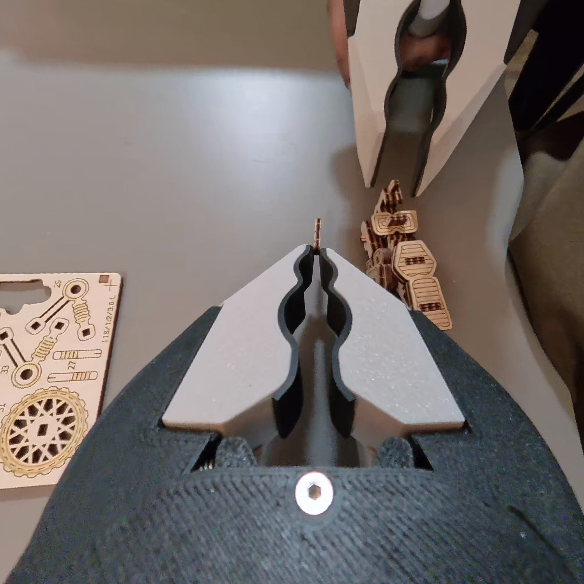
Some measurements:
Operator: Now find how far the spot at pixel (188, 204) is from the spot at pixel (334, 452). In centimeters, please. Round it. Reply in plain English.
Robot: They're about 15 cm apart.
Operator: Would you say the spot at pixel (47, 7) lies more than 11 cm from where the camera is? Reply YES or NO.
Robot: YES
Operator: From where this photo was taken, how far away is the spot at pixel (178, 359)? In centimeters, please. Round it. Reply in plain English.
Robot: The spot at pixel (178, 359) sits about 8 cm away.
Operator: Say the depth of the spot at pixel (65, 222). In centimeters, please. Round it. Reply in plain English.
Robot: It's roughly 18 cm from the lens.
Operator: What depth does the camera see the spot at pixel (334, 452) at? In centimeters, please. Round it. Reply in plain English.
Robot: Depth: 15 cm.
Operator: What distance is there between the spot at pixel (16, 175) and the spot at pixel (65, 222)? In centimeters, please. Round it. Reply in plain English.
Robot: Somewhere around 4 cm.
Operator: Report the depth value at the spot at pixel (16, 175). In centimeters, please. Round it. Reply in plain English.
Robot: About 18 cm.
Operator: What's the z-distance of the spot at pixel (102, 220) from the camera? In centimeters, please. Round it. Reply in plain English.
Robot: About 18 cm from the camera.
